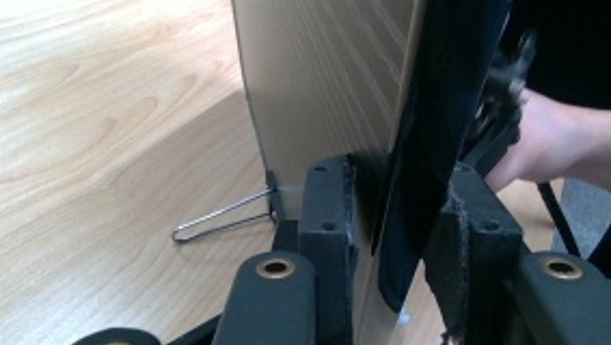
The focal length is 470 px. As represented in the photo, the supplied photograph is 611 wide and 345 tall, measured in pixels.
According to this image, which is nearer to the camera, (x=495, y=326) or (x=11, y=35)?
(x=495, y=326)

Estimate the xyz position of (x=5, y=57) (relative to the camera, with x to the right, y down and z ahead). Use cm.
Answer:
(-22.6, -8.7, 37.4)

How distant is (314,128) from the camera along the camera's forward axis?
176 millimetres

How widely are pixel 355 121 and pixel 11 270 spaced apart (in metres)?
0.244

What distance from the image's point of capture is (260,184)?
0.360m

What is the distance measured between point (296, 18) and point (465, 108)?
11.6 centimetres

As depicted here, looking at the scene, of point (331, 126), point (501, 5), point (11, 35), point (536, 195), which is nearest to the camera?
point (501, 5)

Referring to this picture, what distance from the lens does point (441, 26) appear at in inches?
2.52

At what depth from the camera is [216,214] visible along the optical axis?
329mm

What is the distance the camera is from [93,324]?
0.842ft

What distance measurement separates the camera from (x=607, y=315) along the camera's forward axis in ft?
0.192

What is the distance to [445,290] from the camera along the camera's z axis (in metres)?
0.087

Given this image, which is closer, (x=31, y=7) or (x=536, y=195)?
(x=31, y=7)

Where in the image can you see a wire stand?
(223, 216)

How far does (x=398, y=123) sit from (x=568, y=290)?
0.036 m

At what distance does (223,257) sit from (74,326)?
9.1 centimetres

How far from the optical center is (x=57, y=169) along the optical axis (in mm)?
318

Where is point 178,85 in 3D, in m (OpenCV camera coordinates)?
(-0.107, -0.074, 0.411)
